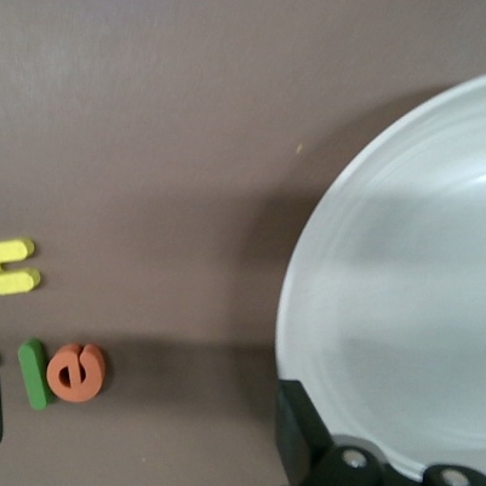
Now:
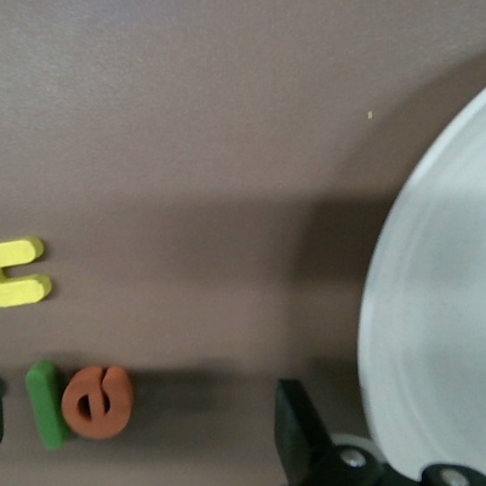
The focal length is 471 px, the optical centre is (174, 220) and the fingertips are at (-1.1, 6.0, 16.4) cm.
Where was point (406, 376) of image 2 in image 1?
[320, 350]
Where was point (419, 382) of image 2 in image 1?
[333, 358]
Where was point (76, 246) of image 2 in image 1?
[61, 245]
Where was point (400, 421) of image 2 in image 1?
[315, 390]
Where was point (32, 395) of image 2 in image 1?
[23, 366]
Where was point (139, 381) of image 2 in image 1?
[110, 355]
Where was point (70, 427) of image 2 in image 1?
[54, 392]
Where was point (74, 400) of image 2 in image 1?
[57, 370]
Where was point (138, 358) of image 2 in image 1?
[109, 336]
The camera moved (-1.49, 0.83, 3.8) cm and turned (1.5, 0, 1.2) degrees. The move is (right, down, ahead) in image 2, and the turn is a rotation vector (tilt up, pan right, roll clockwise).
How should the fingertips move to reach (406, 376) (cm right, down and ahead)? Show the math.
In image 1: (320, 350)
Lens distortion: small
Corrected for the turn = (320, 350) rotated by (-1.5, 0, -1.2) degrees = (324, 360)
Disparity in x = 324 - 406 = -82 px
Pixels from centre = 324 - 174 = 150 px
Depth = (focal length * move right - pixels from centre * move ahead) / disparity = (471 * (-1.49) - 150 * 3.8) / (-82) = (-701.79 - 570) / (-82) = -1271.79 / (-82) = 15.5 cm
Right of the camera = (x - centre x) * depth / focal length = (406 - 174) * 15.5 / 471 = 7.6 cm
Down from the camera = (y - centre y) * depth / focal length = (376 - 220) * 15.5 / 471 = 5.1 cm
Offset = (right, down, depth) - fingertips = (7.6, 5.1, 15.5) - (-1.1, 6.0, 16.4) = (8.7, -0.9, -0.9) cm
Between the fingers? no
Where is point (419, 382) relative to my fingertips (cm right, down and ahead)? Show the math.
In image 1: (333, 358)
Lens distortion: small
Corrected for the turn = (333, 358) rotated by (-1.5, 0, -1.2) degrees = (337, 368)
Disparity in x = 337 - 419 = -82 px
Pixels from centre = 337 - 174 = 163 px
Depth = (focal length * move right - pixels from centre * move ahead) / disparity = (471 * (-1.49) - 163 * 3.8) / (-82) = (-701.79 - 619.4) / (-82) = -1321.19 / (-82) = 16.1 cm
Right of the camera = (x - centre x) * depth / focal length = (419 - 174) * 16.1 / 471 = 8.4 cm
Down from the camera = (y - centre y) * depth / focal length = (382 - 220) * 16.1 / 471 = 5.5 cm
Offset = (right, down, depth) - fingertips = (8.4, 5.5, 16.1) - (-1.1, 6.0, 16.4) = (9.5, -0.5, -0.3) cm
Between the fingers? no
